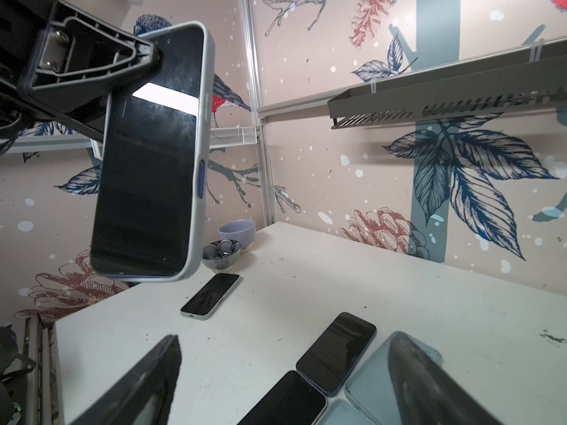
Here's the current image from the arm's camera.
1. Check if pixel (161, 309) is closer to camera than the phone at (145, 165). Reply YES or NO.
NO
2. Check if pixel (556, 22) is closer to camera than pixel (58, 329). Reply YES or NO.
YES
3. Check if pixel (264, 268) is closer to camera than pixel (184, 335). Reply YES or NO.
NO
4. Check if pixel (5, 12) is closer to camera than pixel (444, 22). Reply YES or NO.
YES
